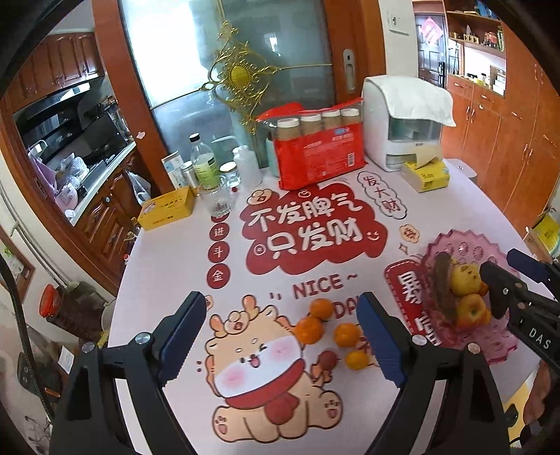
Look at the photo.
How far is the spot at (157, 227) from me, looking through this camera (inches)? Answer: It's 23.5 in away.
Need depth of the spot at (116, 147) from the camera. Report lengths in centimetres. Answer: Maybe 148.2 cm.
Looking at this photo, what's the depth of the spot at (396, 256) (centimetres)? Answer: 39.7 cm from the camera.
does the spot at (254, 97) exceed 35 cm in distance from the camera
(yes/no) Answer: Yes
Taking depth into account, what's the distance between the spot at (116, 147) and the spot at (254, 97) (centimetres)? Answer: It comes to 178.5 cm.
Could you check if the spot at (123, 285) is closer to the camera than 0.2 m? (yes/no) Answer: No
